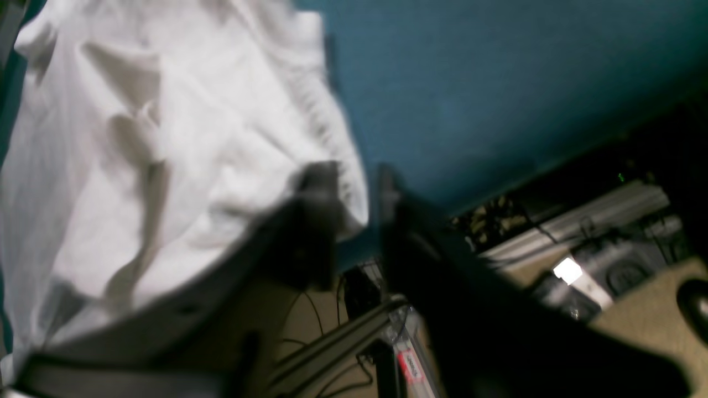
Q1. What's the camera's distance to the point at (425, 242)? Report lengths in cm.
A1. Close to 7.7 centimetres.

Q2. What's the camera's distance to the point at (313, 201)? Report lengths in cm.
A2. Close to 9.1 centimetres.

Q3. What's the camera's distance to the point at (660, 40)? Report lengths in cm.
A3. Close to 8.5 centimetres.

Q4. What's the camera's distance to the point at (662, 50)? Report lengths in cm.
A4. Close to 8.5 centimetres.

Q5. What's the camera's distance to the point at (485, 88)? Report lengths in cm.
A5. Close to 10.5 centimetres.

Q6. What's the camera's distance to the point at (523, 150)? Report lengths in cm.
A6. Close to 10.0 centimetres.

